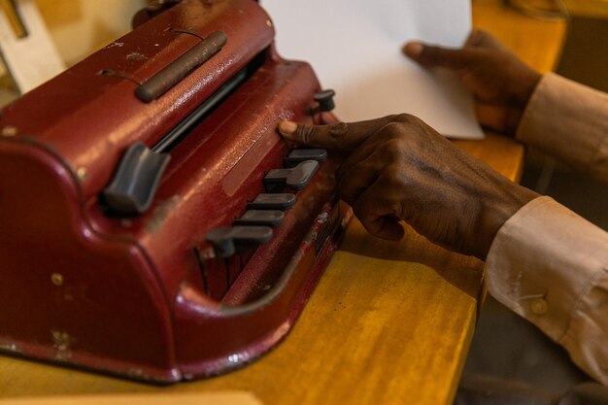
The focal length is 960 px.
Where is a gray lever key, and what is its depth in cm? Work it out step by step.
Location: (291, 176)
Endpoints: (264, 184), (318, 167)
Apparent size = sqrt((318 - 264)^2 + (184 - 167)^2) = 57 px
Real size ≈ 4.0 cm
Distance from the camera = focal length * real size / apparent size = 960 * 4.0 / 57 = 67.4 cm
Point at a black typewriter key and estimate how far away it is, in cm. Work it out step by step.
Location: (237, 239)
Endpoints: (207, 241), (271, 233)
Apparent size = sqrt((271 - 207)^2 + (241 - 233)^2) = 64 px
Real size ≈ 4.2 cm
Distance from the camera = focal length * real size / apparent size = 960 * 4.2 / 64 = 63.0 cm
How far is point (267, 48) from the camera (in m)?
0.787
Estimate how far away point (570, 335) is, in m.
0.680
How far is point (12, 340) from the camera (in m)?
0.639
